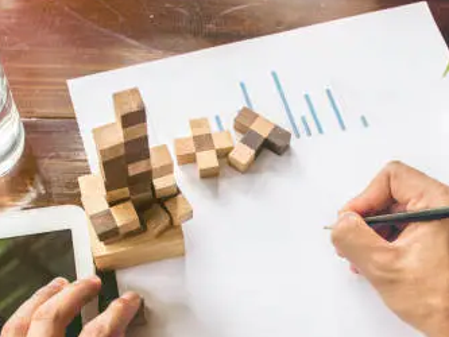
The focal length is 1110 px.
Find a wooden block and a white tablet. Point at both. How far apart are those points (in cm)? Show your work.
Wooden block: at (139, 248), depth ≈ 68.6 cm
White tablet: at (8, 285), depth ≈ 68.2 cm
Offset in the image plane ≈ 8.3 cm
Depth offset = 68.6 - 68.2 = 0.4 cm
Distance = sqrt(offset in the image plane^2 + depth offset^2) = sqrt(8.3^2 + 0.4^2) = 8.3 cm
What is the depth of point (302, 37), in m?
0.783
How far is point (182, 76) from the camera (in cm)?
76.4
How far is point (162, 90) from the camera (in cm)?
75.8
